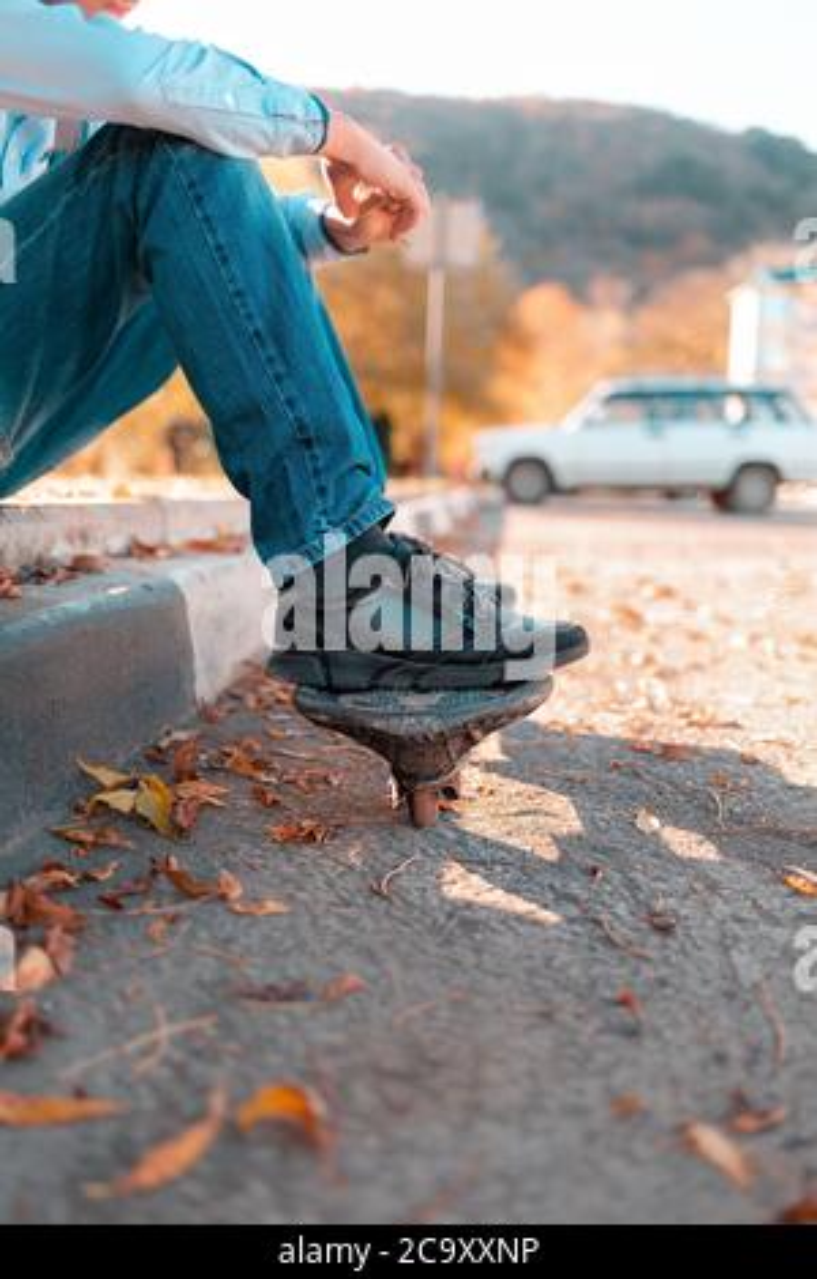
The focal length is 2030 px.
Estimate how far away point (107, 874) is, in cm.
167.9
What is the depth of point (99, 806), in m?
1.81
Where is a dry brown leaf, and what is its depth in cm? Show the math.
Location: (167, 1157)
Endpoints: (91, 1198), (224, 1117)
Span in the image = sqrt((224 - 91)^2 + (1198 - 1117)^2) = 156 px
Physical span: about 10.0 cm
Distance from the camera = focal length * physical span / span in the image = 2030 * 10.0 / 156 = 130.1 cm
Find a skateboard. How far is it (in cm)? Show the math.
Location: (423, 733)
Endpoints: (311, 722), (546, 700)
Span in the image = sqrt((546 - 311)^2 + (722 - 700)^2) = 236 px
Physical span: about 20.6 cm
Distance from the camera = focal length * physical span / span in the image = 2030 * 20.6 / 236 = 177.2 cm
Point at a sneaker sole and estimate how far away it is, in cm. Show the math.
Location: (412, 673)
Endpoints: (270, 673), (589, 651)
Span in the image = sqrt((589 - 270)^2 + (673 - 651)^2) = 320 px
Physical span: about 28.0 cm
Distance from the camera = focal length * physical span / span in the image = 2030 * 28.0 / 320 = 177.6 cm
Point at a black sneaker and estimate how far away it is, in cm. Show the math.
Location: (412, 627)
Endpoints: (279, 616), (589, 643)
Span in the image = sqrt((589 - 279)^2 + (643 - 616)^2) = 311 px
Physical span: about 27.3 cm
Distance from the camera = focal length * physical span / span in the image = 2030 * 27.3 / 311 = 178.2 cm
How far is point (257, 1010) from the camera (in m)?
1.47
